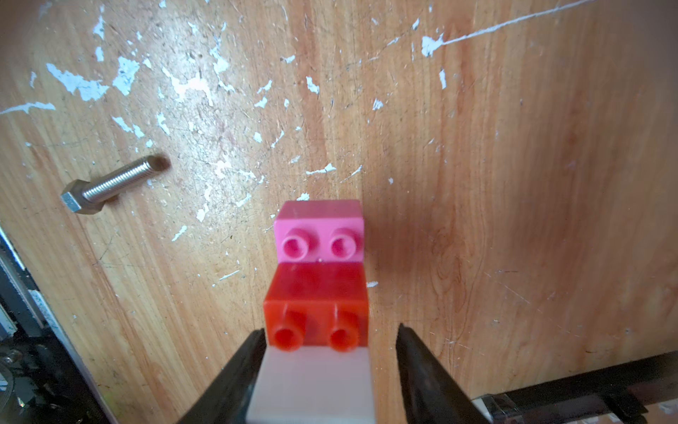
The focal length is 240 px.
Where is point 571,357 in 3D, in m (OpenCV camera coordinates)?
(0.233, 0.137, 0.230)

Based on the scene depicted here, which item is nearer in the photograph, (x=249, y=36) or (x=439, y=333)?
(x=249, y=36)

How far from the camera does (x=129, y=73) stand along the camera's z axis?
0.514ft

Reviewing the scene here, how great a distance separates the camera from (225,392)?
6.5 cm

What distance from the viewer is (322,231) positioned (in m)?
0.08

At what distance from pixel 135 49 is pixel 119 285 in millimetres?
184

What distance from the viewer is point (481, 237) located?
0.19 m

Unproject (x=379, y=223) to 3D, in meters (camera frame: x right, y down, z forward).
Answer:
(0.037, 0.012, 0.188)

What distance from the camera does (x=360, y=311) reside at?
7.0cm

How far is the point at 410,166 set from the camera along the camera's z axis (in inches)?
6.80

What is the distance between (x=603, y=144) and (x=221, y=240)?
0.952ft

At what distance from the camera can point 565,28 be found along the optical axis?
0.471 feet

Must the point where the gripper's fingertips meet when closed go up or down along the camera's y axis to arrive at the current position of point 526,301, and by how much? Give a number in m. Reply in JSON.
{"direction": "down", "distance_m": 0.027}

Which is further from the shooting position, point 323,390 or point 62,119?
point 62,119

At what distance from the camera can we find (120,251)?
0.663 feet

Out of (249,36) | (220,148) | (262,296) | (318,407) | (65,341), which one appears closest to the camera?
(318,407)

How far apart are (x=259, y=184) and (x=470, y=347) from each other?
9.47 inches

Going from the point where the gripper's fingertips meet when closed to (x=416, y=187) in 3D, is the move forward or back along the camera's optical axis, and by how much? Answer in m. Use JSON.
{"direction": "forward", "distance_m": 0.083}

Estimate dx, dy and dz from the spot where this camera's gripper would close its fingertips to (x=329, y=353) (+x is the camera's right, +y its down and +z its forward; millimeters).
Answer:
(-1, -9, -23)

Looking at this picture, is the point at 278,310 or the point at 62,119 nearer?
the point at 278,310

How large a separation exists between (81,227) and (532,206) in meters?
0.36

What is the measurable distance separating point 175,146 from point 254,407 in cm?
17.0

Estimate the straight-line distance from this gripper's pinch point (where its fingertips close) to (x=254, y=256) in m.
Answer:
0.12

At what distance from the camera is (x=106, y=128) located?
6.63 inches

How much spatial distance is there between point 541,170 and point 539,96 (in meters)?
0.05

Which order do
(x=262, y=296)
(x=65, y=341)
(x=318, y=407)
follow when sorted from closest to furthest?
(x=318, y=407) < (x=262, y=296) < (x=65, y=341)

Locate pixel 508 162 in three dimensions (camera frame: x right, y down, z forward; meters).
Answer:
(0.127, -0.029, 0.170)
